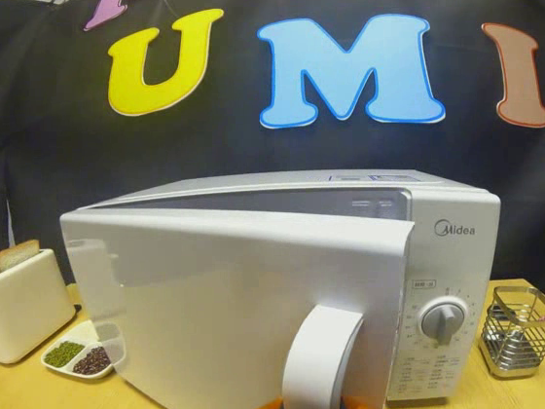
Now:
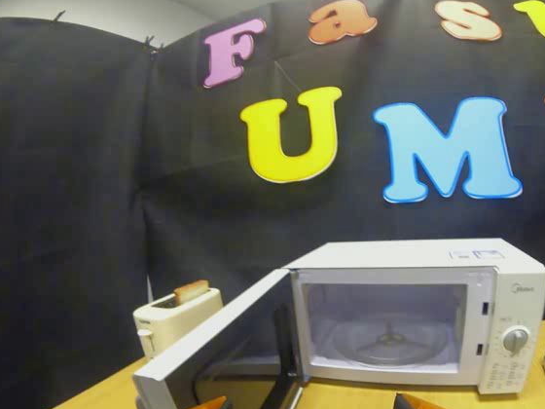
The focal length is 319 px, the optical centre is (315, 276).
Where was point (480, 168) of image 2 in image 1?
[389, 88]
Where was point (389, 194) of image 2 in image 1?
[268, 118]
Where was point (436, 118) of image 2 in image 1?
[337, 33]
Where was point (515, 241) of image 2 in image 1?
[436, 172]
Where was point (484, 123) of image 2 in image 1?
[398, 39]
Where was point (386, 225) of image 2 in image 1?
[264, 157]
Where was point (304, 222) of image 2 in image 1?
[162, 160]
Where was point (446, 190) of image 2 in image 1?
[342, 111]
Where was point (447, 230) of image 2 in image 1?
[344, 161]
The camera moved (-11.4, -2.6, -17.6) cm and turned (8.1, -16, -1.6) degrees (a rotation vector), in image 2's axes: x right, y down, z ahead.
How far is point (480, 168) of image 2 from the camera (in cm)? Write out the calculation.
Same point in image 1: (389, 88)
Lens distortion: too large to triangulate
Estimated depth ≈ 65.0 cm
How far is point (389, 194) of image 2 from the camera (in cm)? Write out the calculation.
Same point in image 1: (268, 118)
Lens distortion: too large to triangulate
Estimated depth ≈ 75.6 cm
